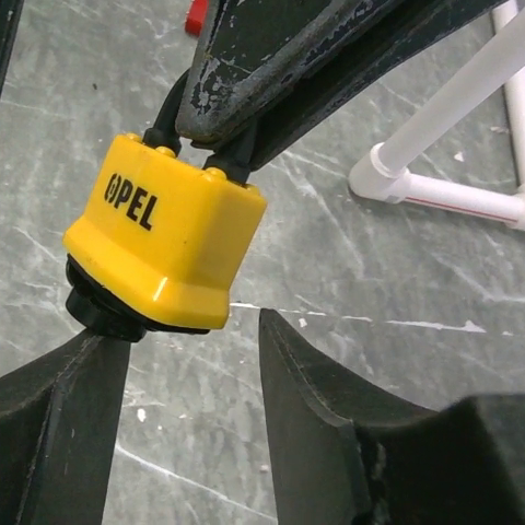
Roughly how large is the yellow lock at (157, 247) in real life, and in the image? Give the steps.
Actual span: about 3.3 cm
Endpoints: (132, 308), (191, 165)
Span in the image = sqrt((191 - 132)^2 + (308 - 165)^2) = 155 px
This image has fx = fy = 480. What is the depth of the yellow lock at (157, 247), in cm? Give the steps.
Distance = focal length * actual span / span in the image = 480 * 3.3 / 155 = 10.2 cm
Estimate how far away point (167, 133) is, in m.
0.12
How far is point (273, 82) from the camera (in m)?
0.10
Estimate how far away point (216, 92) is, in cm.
10.3
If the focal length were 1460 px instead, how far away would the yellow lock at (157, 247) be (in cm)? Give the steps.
Distance = focal length * actual span / span in the image = 1460 * 3.3 / 155 = 31.1 cm
